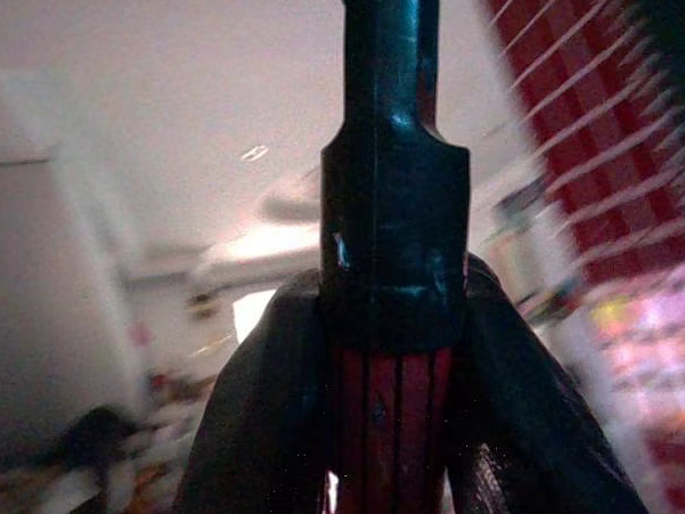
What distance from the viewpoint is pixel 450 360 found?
66mm

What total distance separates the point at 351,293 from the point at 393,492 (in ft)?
0.108

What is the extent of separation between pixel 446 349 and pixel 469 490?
1.9 cm

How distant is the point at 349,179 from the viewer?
6.3 cm

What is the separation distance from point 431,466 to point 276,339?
32 mm

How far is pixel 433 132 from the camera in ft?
0.204

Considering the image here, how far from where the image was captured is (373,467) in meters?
0.071

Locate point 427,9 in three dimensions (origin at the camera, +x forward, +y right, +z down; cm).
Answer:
(6.1, 1.1, -3.3)

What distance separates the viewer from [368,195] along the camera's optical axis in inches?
2.42

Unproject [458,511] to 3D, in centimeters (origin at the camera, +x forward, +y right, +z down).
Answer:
(6.7, 1.7, 3.7)

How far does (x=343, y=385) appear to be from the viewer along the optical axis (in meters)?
0.069

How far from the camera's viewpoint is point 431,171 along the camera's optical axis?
6.1cm

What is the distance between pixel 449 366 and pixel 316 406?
20 millimetres

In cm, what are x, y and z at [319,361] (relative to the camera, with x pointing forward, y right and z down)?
(6.2, -0.3, 1.4)

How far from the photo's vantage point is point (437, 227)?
6.2 centimetres

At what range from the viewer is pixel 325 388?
2.38 inches
